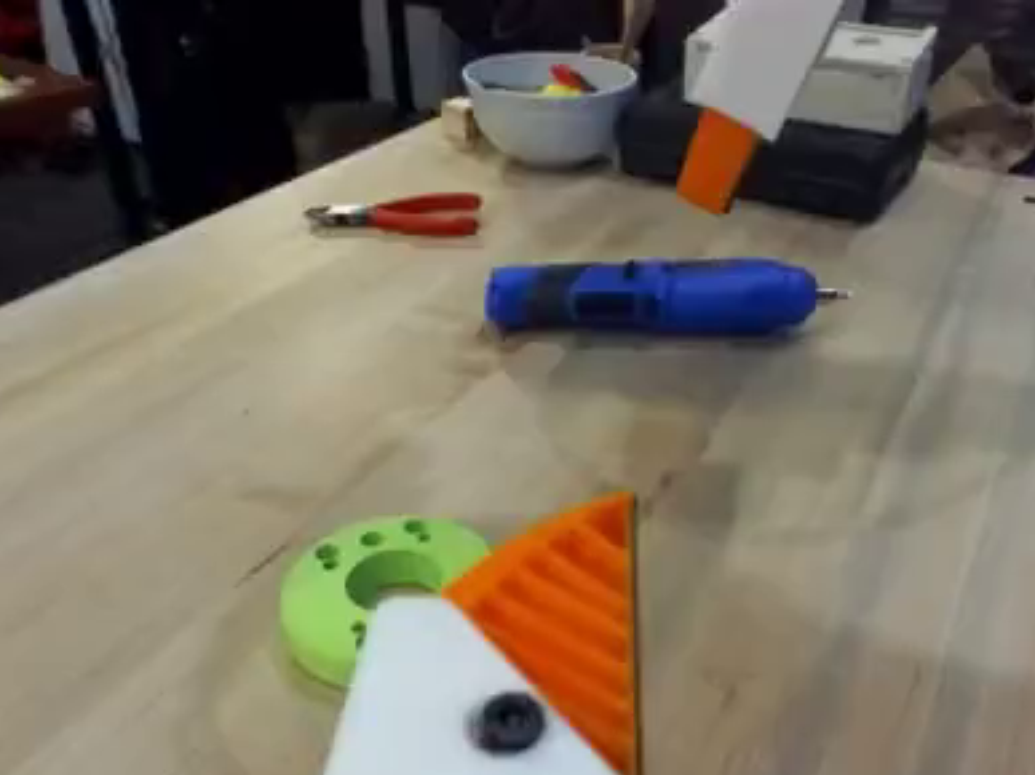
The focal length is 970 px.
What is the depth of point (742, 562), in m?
0.44
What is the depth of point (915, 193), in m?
0.85
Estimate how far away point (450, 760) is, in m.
0.12
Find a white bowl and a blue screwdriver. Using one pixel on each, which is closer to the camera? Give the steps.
White bowl: pixel (554, 132), depth ≈ 81.7 cm
Blue screwdriver: pixel (750, 295), depth ≈ 58.9 cm
Depths: 58.9 < 81.7
Closer: blue screwdriver
